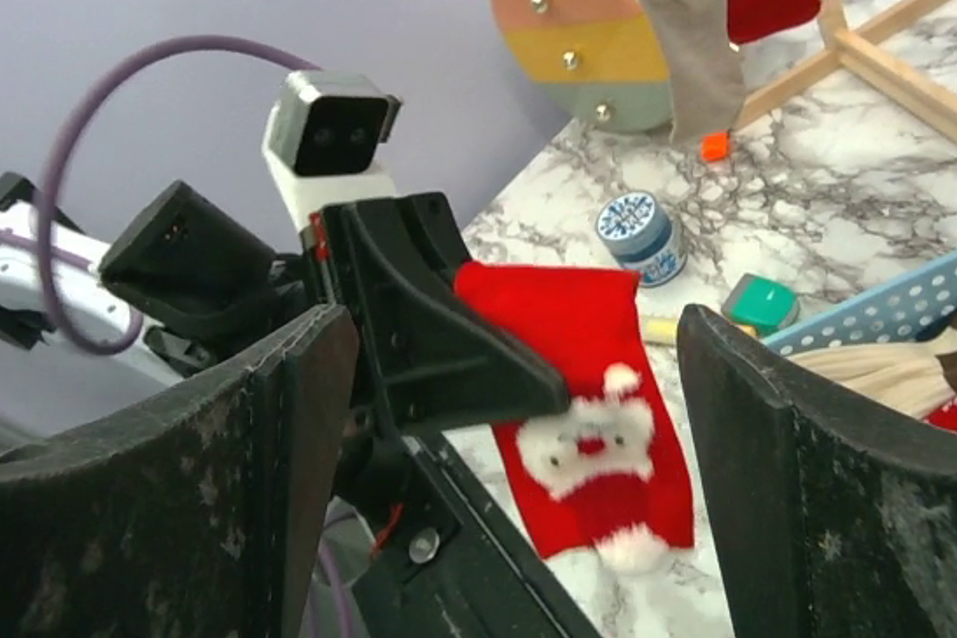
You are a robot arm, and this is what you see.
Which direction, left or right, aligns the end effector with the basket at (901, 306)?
Right
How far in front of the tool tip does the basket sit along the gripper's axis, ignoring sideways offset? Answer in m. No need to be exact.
~0.17 m
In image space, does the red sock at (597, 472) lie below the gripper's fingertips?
Yes
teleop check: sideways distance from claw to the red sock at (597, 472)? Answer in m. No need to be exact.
Right by 0.03 m
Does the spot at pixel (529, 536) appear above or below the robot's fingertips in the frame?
Below
